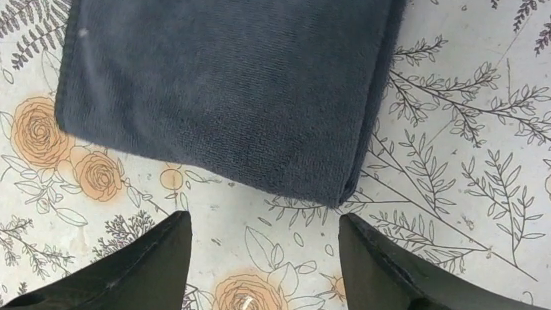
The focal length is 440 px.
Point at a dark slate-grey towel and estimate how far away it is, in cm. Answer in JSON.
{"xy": [234, 22], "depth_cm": 19.2}
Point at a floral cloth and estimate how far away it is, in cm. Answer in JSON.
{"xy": [522, 184], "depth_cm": 18.6}
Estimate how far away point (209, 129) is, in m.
0.205
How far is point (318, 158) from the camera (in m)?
0.197
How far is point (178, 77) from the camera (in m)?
0.207
